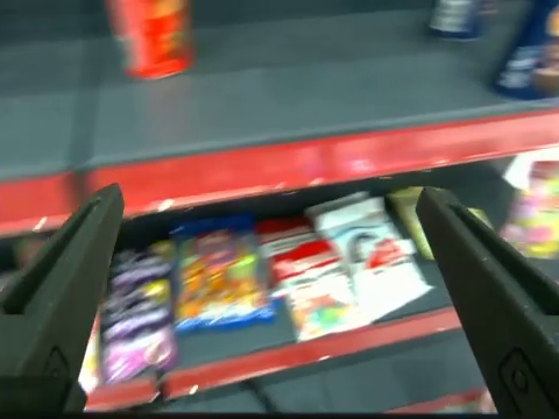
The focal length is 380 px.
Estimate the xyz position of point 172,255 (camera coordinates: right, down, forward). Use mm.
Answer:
(-196, 85, 688)

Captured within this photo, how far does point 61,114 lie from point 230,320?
0.400 meters

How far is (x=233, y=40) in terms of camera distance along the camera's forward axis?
490 millimetres

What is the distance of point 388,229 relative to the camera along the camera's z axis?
0.750 m

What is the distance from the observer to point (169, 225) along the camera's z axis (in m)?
0.738

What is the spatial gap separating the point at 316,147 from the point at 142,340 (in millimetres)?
439

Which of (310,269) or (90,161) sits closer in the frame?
(90,161)

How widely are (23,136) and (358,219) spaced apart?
1.905 feet

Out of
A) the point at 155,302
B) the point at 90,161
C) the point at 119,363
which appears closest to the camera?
the point at 90,161

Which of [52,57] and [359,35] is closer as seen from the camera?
[52,57]

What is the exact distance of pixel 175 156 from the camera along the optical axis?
301 mm

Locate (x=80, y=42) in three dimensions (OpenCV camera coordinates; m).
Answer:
(-0.255, -0.215, 0.473)

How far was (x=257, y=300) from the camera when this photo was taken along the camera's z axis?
63.5 centimetres

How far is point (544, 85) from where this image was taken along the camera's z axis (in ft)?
1.241

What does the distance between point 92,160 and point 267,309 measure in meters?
0.414

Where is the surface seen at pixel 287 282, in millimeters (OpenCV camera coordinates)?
(12, 126, 664)

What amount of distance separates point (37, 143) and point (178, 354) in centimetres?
39.8

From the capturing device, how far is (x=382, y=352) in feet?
3.327

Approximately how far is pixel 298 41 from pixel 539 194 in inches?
20.56

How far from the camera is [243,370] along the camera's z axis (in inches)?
23.82

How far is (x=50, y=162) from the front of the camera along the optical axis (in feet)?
0.946

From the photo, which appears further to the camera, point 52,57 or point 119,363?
point 119,363

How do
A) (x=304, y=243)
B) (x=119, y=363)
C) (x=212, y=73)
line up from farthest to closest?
1. (x=304, y=243)
2. (x=119, y=363)
3. (x=212, y=73)
